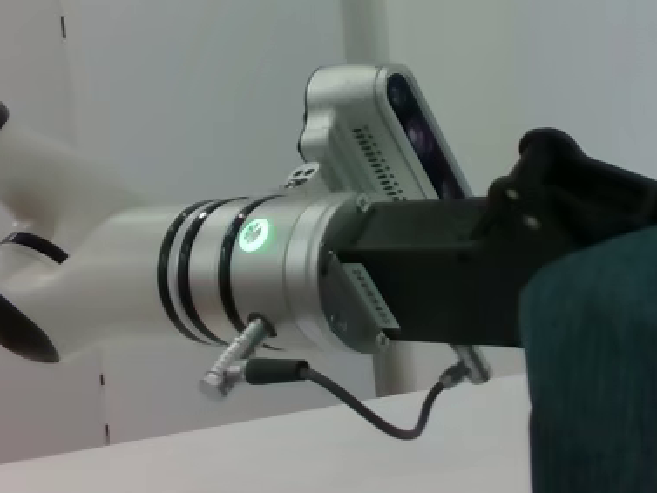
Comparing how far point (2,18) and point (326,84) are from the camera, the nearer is point (326,84).
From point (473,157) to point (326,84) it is 29.5 in.
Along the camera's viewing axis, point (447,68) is 46.3 in out.
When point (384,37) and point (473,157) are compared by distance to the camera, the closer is point (473,157).
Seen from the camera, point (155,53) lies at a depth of 55.4 in.
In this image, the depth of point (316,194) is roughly 14.9 in.
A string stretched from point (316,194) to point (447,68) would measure 32.6 in.
